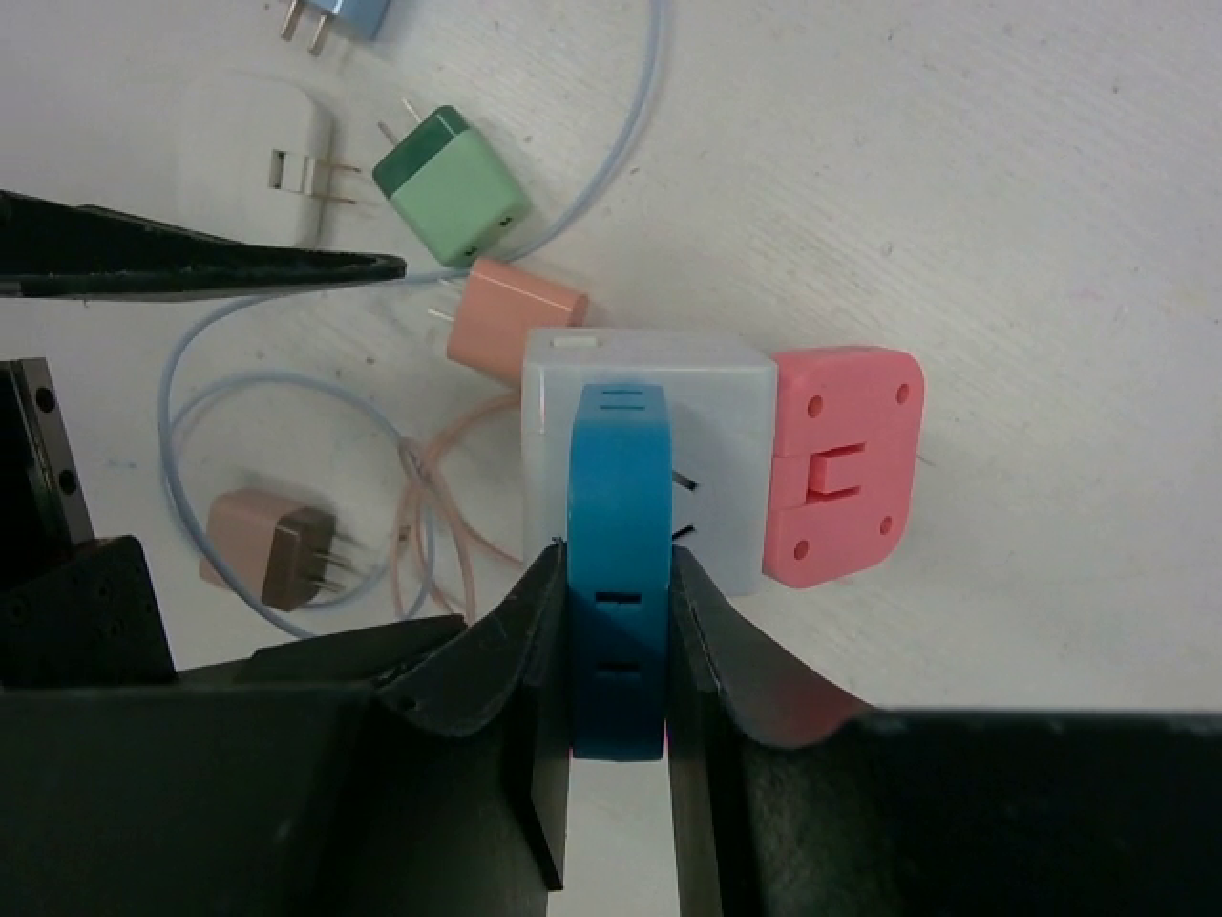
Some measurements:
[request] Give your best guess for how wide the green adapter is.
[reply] roughly 4.1 centimeters
